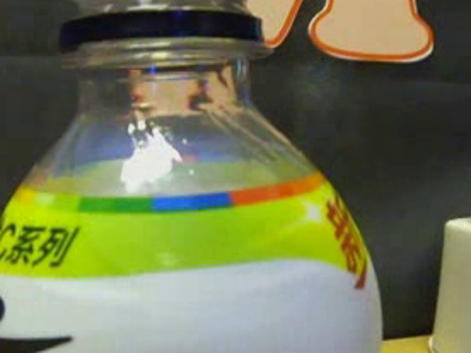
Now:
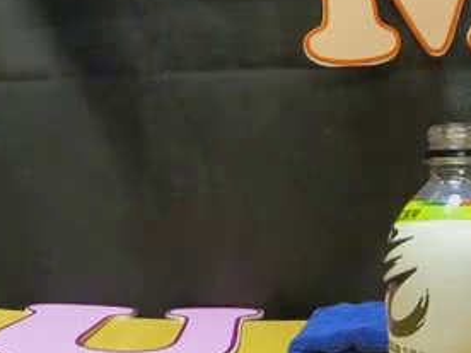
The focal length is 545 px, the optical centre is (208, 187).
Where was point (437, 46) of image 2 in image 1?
[269, 36]
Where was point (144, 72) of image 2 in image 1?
out of view
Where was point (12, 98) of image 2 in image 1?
out of view
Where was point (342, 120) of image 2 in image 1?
hidden
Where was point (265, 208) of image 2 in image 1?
hidden
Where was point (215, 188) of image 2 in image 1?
out of view
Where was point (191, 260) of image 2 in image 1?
out of view
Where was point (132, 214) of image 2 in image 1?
out of view
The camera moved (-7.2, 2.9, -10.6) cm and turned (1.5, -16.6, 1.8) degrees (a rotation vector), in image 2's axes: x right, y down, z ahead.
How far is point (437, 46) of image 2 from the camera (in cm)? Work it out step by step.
Match in image 1: (269, 36)
Lens distortion: too large to triangulate
Estimated depth ~ 62.1 cm
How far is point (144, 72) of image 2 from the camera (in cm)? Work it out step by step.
Match in image 1: out of view, so can't triangulate
Estimated depth ~ 67.7 cm
